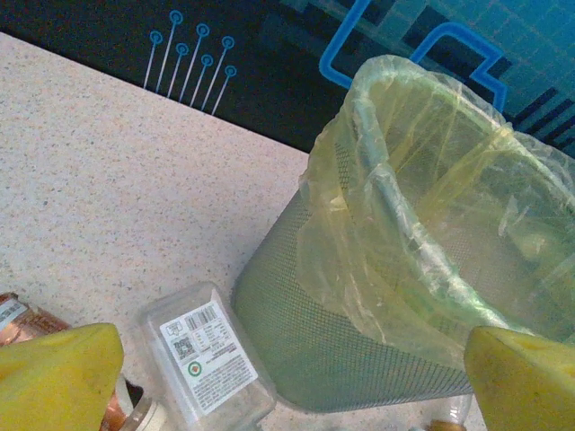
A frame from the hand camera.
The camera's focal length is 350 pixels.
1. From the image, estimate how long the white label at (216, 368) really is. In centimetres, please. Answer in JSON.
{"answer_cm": 8.4}
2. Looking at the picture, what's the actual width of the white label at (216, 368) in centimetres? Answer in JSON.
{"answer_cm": 5.8}
